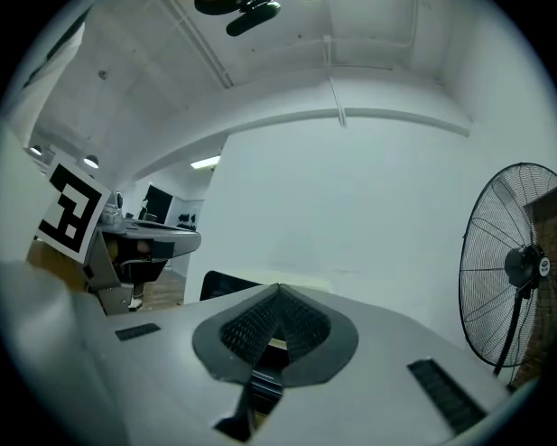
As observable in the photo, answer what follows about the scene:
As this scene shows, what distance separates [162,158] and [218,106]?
45.06 inches

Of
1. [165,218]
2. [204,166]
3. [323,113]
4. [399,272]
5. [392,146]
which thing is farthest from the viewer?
[165,218]

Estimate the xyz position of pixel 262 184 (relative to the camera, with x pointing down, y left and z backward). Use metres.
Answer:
(-0.249, 0.106, -0.857)

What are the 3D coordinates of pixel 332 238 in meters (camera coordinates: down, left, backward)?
(0.079, -0.265, -0.637)

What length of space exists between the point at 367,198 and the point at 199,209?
13.539ft

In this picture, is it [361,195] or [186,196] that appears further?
[186,196]

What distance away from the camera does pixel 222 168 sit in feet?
3.418

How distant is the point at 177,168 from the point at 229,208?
3.861 m

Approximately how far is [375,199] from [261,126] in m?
1.071

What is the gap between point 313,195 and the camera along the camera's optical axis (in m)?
0.725

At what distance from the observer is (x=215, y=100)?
1.565 metres

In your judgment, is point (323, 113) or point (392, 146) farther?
point (323, 113)

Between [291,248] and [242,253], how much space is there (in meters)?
0.291

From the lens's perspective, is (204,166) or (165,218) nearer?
(204,166)

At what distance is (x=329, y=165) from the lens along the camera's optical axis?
739 mm

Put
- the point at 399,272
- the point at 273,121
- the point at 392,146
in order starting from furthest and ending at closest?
1. the point at 273,121
2. the point at 392,146
3. the point at 399,272

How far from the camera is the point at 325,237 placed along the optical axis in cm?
65.0

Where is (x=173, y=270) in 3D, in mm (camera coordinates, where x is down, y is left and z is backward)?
(1398, 3044, -3311)

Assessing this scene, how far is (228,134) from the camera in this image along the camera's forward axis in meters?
1.166

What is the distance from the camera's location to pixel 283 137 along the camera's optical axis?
0.912 m

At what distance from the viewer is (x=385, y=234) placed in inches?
21.80

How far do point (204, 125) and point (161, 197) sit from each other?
3.464m

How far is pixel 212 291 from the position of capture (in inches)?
8.86
